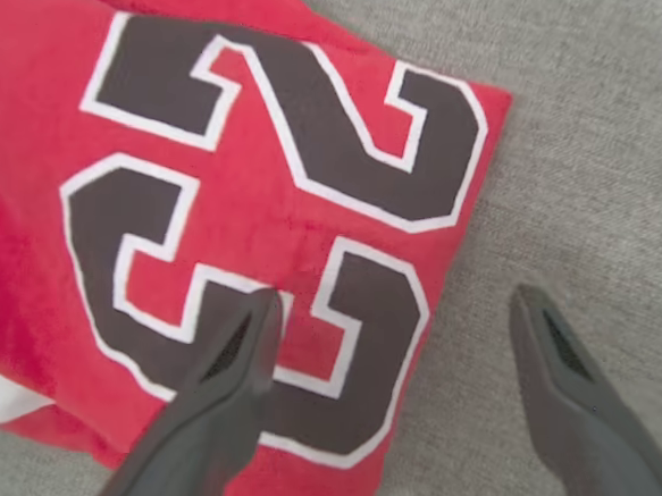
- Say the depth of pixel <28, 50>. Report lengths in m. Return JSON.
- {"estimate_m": 0.122}
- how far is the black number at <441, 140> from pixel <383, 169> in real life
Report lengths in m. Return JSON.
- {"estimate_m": 0.016}
